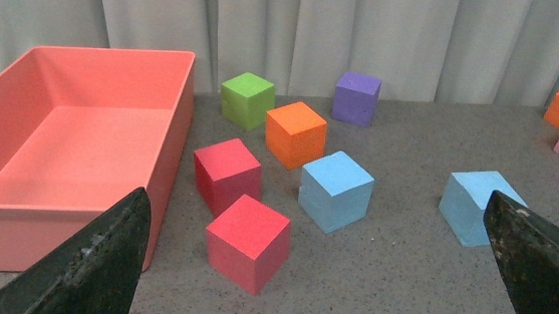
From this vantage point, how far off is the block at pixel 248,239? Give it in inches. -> Close to 14.6in.
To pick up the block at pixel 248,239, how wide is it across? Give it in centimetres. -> It's about 8.2cm across.
